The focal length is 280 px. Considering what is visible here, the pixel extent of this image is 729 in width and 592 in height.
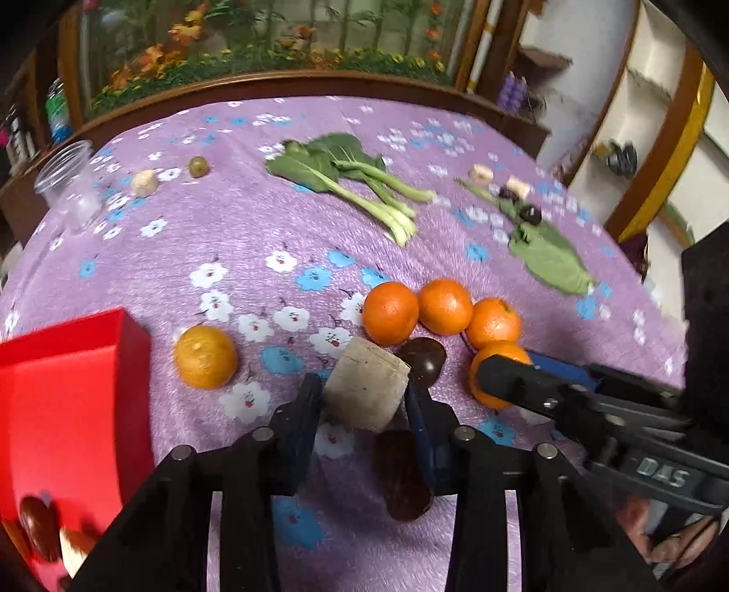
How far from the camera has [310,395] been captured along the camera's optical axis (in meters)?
0.105

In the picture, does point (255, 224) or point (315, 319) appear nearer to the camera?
point (315, 319)

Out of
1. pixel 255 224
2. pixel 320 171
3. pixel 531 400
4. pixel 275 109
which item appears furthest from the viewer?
pixel 275 109

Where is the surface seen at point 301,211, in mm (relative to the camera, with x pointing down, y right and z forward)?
(-76, -50, 213)

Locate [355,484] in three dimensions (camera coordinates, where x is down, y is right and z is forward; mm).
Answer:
(83, -4, 112)

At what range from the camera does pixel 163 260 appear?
0.169 metres

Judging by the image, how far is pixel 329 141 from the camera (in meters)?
0.266

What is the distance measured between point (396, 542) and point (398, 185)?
274mm

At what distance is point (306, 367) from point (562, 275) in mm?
247

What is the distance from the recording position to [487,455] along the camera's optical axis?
0.216 ft

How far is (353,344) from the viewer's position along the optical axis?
0.385 ft

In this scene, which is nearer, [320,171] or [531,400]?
[531,400]

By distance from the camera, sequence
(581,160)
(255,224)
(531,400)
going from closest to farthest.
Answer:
(531,400) → (255,224) → (581,160)

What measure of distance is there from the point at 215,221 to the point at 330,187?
10.2cm

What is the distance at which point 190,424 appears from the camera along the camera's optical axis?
11.3 centimetres

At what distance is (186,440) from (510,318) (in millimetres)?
188

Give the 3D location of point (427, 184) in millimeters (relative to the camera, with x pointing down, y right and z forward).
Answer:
(-134, 69, 281)

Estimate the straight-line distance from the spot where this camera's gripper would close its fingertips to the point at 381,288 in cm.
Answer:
4.8

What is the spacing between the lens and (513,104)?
3.231 feet

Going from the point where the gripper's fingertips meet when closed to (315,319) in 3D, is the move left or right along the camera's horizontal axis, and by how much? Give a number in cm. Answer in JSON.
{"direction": "left", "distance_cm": 2.8}

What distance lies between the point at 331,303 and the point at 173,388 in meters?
0.106

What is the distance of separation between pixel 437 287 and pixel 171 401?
159mm

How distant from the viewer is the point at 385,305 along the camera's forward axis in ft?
0.460

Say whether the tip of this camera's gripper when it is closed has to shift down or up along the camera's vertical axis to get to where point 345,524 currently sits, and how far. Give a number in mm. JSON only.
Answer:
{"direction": "down", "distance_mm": 64}

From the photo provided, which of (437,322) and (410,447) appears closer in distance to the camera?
(410,447)

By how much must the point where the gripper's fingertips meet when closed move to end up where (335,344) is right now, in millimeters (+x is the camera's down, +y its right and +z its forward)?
(-14, -16, 25)

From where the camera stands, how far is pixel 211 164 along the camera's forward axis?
0.825 ft
